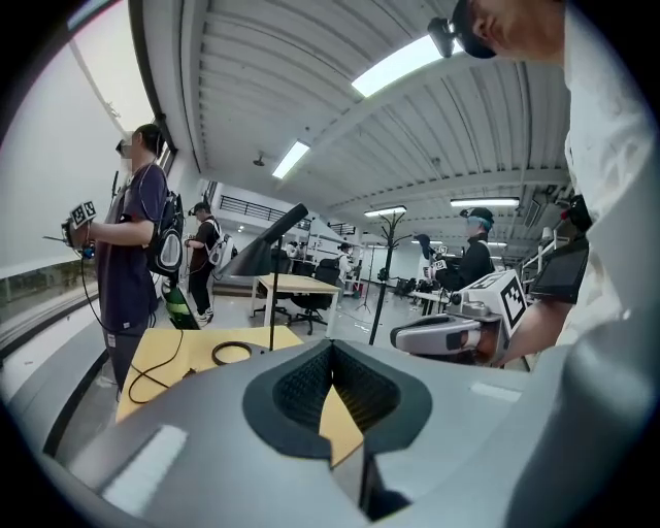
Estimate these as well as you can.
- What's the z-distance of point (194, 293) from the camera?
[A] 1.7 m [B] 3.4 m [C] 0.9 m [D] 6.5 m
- [A] 1.7 m
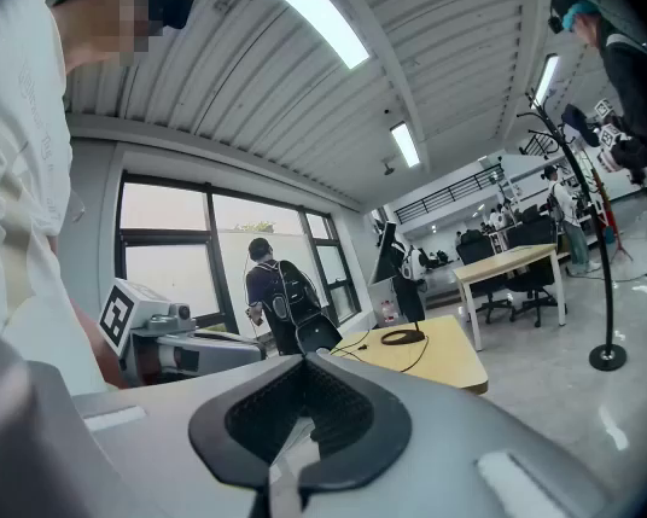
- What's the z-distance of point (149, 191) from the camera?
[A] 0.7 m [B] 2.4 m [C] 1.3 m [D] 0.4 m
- [C] 1.3 m
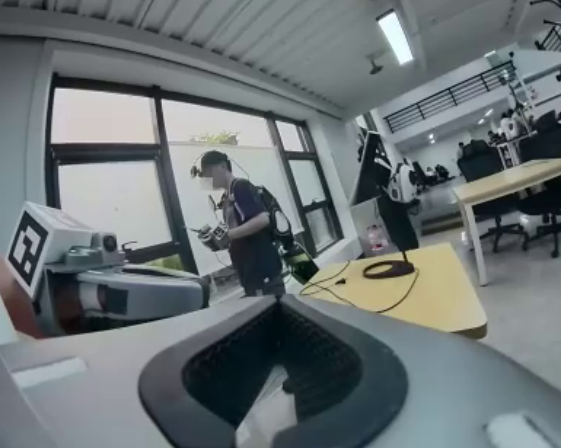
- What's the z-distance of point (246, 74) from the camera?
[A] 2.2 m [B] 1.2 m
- [A] 2.2 m
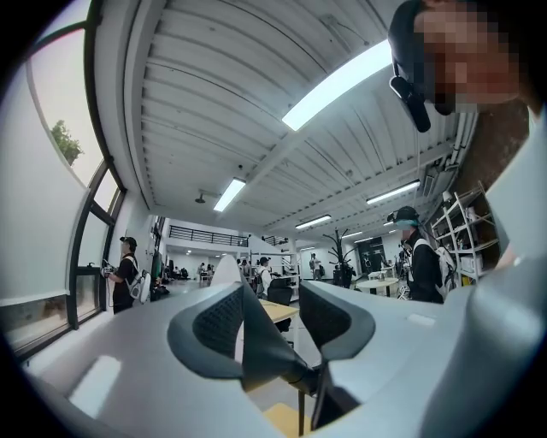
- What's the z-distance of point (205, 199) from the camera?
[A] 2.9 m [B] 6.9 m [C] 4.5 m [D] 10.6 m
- [A] 2.9 m
